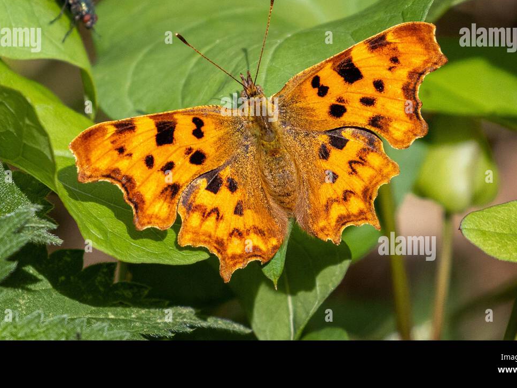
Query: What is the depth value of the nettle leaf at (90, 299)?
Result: 10.8 cm
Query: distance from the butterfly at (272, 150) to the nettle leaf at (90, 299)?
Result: 2.7 cm
